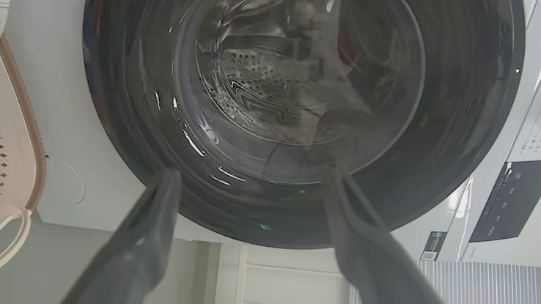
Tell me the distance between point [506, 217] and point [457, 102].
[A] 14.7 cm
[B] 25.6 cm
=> B
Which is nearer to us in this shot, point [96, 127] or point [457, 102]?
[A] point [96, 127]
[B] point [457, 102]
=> B
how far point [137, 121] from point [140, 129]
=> 1.2 cm
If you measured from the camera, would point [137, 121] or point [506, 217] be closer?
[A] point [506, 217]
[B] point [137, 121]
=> B
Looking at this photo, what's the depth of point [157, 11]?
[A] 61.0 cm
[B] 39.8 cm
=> B
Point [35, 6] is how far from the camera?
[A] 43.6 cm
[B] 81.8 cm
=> A
